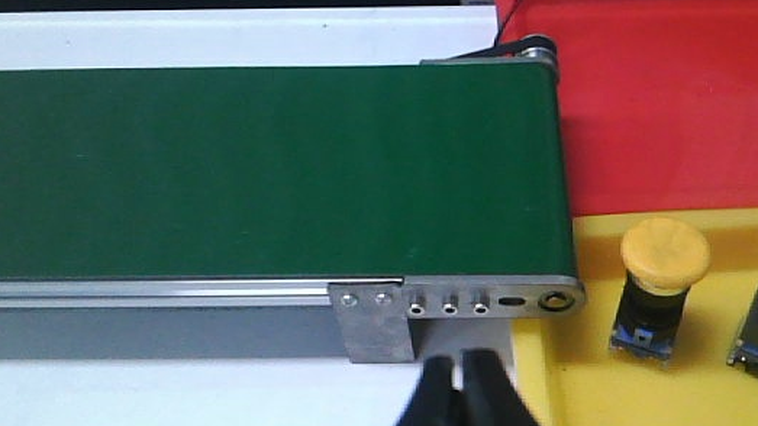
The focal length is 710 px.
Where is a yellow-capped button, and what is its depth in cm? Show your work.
Position in the image: (667, 254)
Endpoints: (622, 254), (709, 254)
Size in pixels = 709 − 622 = 87 px
True size ≈ 3.6 cm
Depth = focal length × true size ÷ size in pixels = 710 × 3.6 ÷ 87 = 29.4 cm
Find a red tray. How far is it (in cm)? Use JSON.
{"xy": [738, 78], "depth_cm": 49.5}
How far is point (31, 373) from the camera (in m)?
0.371
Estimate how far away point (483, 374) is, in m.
0.103
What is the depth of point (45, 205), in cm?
34.9
